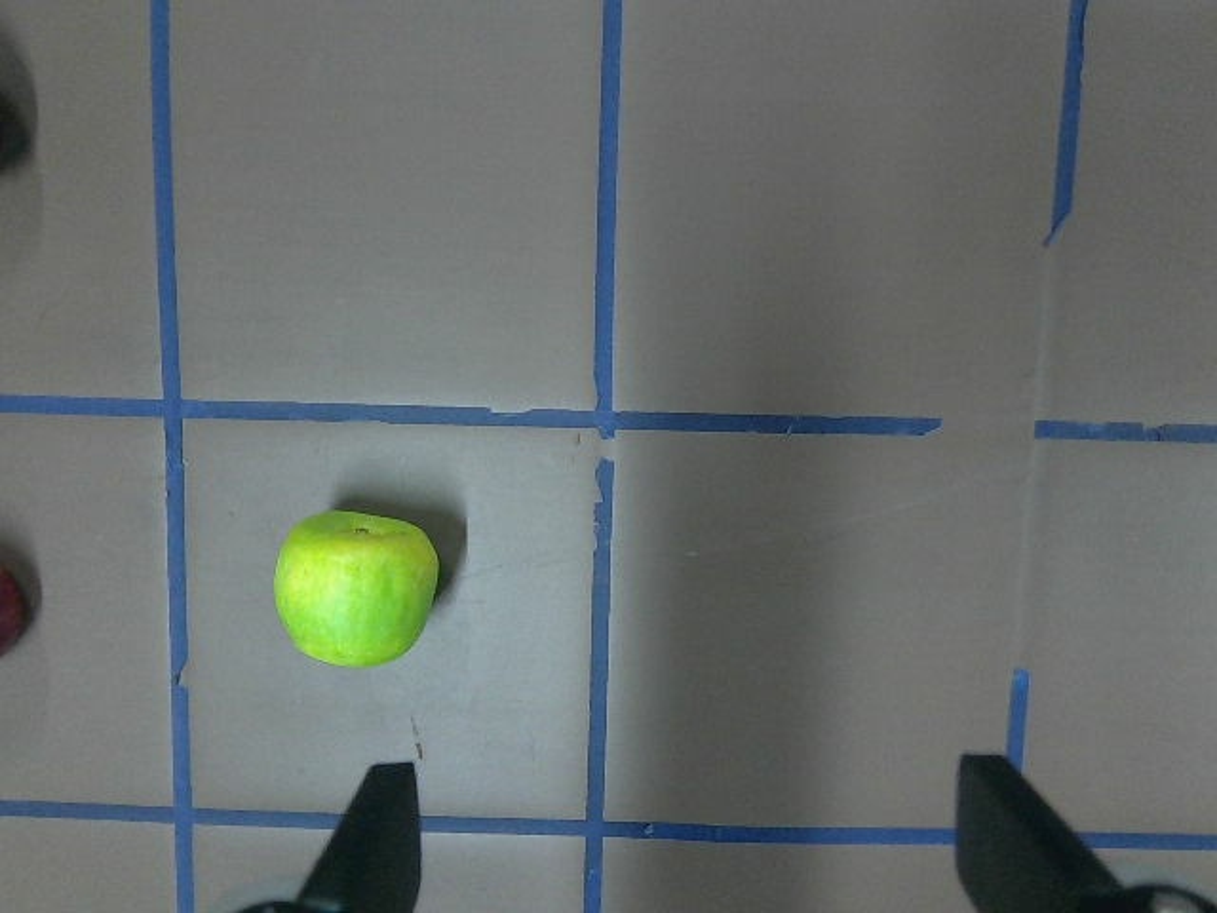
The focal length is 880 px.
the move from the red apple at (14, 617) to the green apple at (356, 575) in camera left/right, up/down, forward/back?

20.7 centimetres to the right, 3.1 centimetres up, 6.1 centimetres back

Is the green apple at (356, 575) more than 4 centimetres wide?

yes

